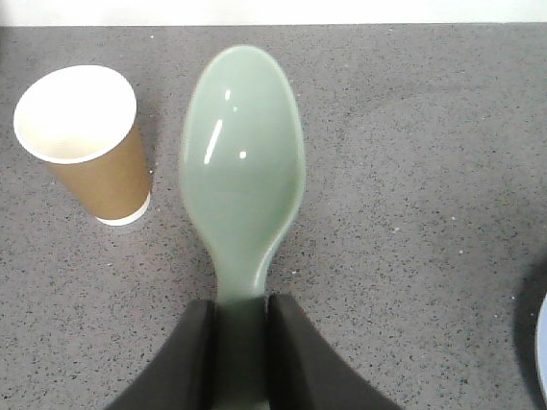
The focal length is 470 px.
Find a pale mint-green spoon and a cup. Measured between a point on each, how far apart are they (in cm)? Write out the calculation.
Pale mint-green spoon: pixel (243, 151), depth ≈ 15.8 cm
Cup: pixel (74, 117), depth ≈ 39.0 cm
Difference across the image ≈ 14.8 cm
Depth difference = 39.0 - 15.8 = 23.2 cm
Total distance = √(difference across the image² + depth difference²) = √(14.8² + 23.2²) = 27.5 cm
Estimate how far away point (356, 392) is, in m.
0.07
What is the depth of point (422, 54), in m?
0.54
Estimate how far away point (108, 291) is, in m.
0.42
